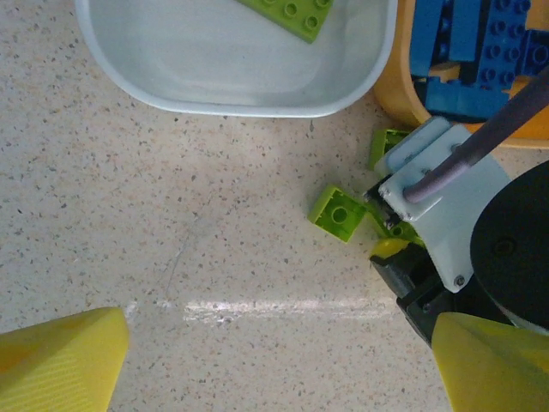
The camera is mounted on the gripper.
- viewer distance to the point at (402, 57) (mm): 186
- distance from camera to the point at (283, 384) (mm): 288
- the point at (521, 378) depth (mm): 61
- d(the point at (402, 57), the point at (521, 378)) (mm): 172
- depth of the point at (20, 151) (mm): 221
